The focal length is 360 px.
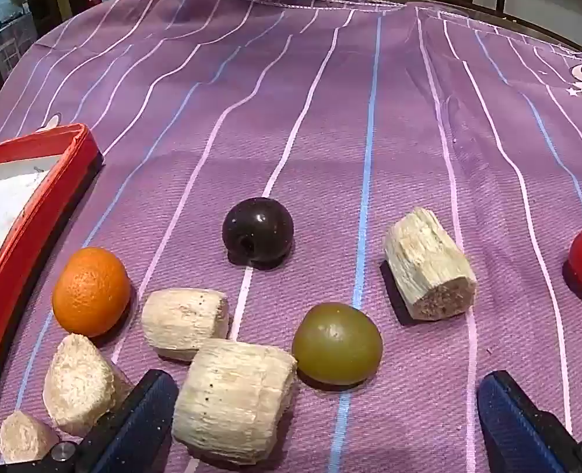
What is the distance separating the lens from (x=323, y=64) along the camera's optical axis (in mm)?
274

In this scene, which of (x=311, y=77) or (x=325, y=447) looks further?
(x=311, y=77)

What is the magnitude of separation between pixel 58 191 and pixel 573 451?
228 mm

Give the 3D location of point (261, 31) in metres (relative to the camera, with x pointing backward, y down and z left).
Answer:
(-0.356, -0.230, 0.038)

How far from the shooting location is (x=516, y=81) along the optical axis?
259 mm

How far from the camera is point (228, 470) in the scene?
92mm

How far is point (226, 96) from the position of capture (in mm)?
240

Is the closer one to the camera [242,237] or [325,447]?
[325,447]

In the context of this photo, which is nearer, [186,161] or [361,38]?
[186,161]

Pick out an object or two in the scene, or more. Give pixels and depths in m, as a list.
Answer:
- dark plum [258,232]: 0.133 m
- purple striped cloth [389,109]: 0.214 m
- green fruit [336,343]: 0.098 m

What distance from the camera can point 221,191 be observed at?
0.573 feet

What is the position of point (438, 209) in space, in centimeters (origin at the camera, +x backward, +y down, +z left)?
(-15.5, -1.3, -6.7)

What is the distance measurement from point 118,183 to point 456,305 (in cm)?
18.3

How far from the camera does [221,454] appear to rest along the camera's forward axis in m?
0.081

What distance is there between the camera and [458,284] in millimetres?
102

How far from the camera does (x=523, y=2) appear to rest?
1021 mm

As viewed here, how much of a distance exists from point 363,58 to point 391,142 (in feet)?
0.454

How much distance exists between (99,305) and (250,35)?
338mm
